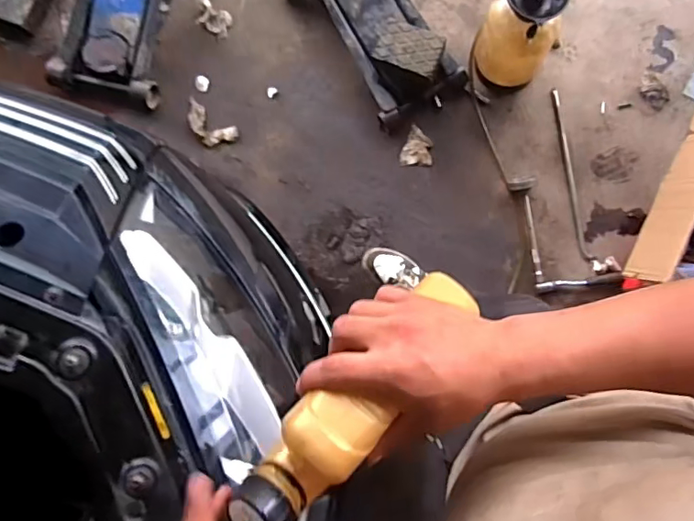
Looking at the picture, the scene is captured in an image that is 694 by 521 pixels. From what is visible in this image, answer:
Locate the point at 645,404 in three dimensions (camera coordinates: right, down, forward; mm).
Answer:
(263, 125, 432)

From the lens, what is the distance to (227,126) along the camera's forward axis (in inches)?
57.08

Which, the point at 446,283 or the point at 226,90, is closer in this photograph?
the point at 446,283

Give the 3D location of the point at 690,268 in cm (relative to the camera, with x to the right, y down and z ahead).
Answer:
(89.1, 2.0, 123.4)

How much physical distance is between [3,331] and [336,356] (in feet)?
1.53

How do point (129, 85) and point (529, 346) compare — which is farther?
point (129, 85)

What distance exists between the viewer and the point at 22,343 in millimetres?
651

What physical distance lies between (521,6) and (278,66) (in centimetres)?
65.9

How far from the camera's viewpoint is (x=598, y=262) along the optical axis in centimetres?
130.9

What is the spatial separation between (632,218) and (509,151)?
14.89 inches

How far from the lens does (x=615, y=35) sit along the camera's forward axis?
4.376 feet

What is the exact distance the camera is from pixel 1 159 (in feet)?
2.31

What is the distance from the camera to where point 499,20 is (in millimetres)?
1136

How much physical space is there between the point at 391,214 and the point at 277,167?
1.077ft

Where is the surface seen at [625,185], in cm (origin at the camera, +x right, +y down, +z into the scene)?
(77.5, -20.8, 133.9)

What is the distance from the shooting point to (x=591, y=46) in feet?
4.41

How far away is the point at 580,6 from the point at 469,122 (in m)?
0.48

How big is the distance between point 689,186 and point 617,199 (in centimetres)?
24.7

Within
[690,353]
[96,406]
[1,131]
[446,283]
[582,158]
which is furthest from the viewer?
[582,158]

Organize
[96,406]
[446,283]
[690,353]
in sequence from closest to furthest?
[690,353], [446,283], [96,406]

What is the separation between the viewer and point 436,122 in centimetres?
137.8

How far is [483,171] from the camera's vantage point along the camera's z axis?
4.552 ft

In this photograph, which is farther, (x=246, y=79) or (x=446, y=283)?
(x=246, y=79)
